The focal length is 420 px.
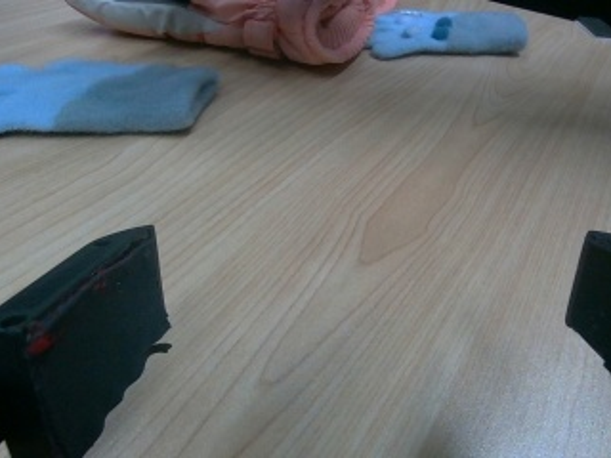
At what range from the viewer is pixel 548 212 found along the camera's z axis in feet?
0.599

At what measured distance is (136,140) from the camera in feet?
0.699

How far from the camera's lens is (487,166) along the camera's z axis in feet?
0.676

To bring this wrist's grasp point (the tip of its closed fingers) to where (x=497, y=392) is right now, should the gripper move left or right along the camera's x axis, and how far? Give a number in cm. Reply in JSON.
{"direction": "right", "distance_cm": 4.4}

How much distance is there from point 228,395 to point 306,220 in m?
0.078

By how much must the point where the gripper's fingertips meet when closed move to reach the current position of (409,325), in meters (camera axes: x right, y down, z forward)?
(0.020, 0.025, 0.027)

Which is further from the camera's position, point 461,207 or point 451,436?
point 461,207

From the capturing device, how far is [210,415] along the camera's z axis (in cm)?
11.9

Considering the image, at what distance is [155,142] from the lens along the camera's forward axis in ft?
0.698

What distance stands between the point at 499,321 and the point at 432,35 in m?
0.239

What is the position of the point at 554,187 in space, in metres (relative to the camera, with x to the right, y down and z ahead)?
(0.122, -0.020, 0.195)

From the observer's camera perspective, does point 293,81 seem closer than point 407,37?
Yes

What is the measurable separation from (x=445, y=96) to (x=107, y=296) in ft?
0.792

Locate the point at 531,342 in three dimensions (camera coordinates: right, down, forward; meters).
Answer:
(0.077, 0.039, 0.136)

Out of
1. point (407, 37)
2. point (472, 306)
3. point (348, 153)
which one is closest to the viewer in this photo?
point (472, 306)

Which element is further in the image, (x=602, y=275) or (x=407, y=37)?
(x=407, y=37)

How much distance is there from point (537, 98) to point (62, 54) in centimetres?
31.4

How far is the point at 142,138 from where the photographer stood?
0.215 meters

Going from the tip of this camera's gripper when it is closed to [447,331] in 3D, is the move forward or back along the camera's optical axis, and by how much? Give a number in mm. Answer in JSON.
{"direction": "forward", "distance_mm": 26}

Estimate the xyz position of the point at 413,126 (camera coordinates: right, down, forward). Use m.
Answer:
(0.061, -0.057, 0.230)

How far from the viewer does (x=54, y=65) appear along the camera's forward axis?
9.96 inches

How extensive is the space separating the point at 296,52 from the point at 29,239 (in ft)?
0.590

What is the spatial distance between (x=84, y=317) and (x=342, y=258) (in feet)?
0.349

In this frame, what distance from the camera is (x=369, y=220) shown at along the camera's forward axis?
176mm

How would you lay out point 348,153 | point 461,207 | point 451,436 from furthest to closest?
point 348,153 → point 461,207 → point 451,436

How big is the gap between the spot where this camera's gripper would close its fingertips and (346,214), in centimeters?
6.7

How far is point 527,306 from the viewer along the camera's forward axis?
146 mm
